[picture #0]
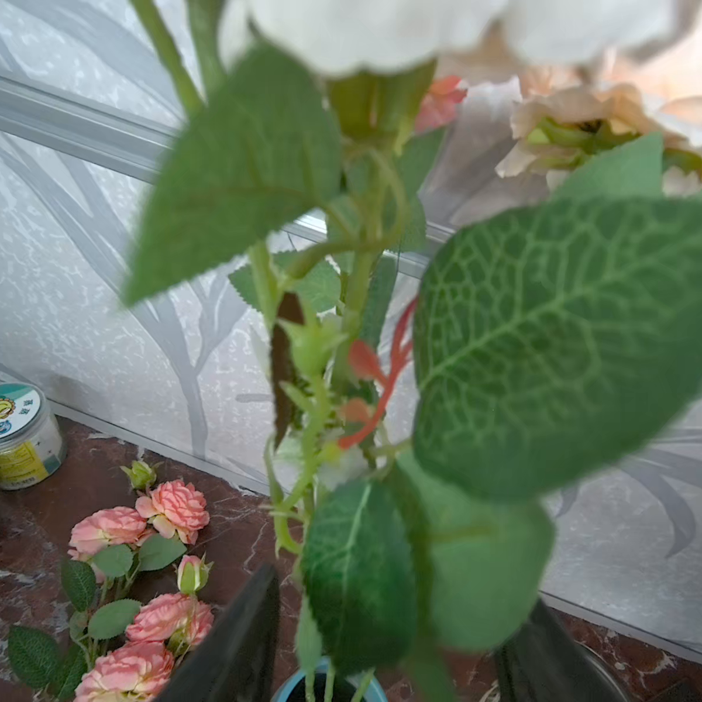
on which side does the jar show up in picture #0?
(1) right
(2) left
2
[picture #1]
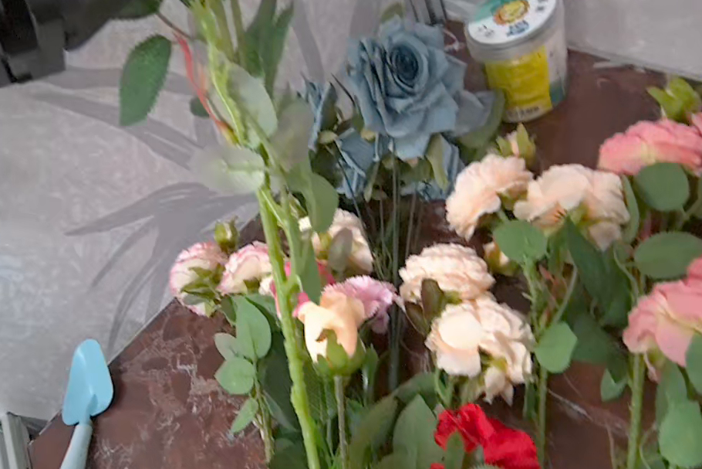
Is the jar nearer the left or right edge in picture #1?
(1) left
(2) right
2
